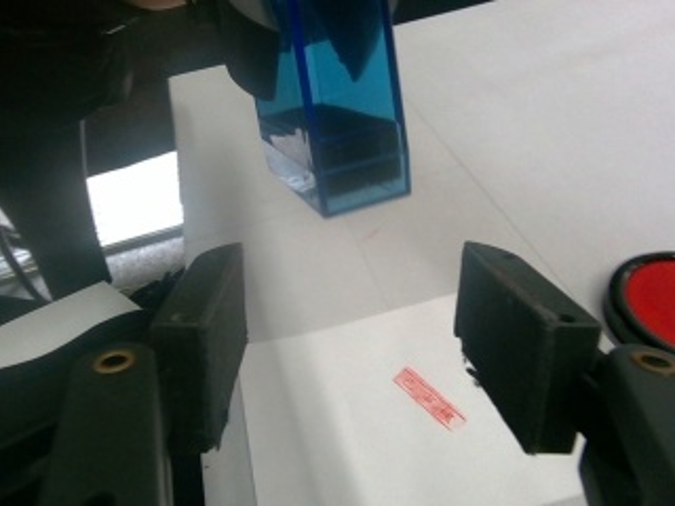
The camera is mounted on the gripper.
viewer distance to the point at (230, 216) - 31 cm.
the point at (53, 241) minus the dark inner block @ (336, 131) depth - 31 cm.
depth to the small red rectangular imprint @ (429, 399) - 21 cm.
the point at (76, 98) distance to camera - 29 cm.
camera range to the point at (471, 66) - 41 cm.
